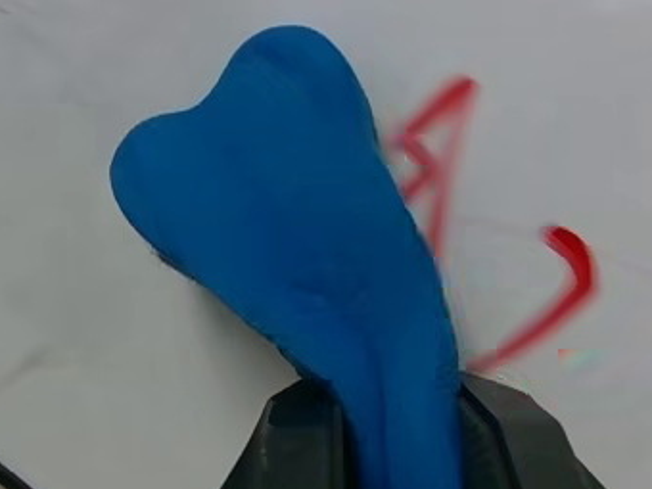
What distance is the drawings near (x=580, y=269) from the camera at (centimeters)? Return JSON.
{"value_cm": 10.8}
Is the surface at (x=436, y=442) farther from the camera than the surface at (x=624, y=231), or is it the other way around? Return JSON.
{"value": "surface at (x=624, y=231)"}
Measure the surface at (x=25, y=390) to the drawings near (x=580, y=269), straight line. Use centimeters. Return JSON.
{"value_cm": 10.2}
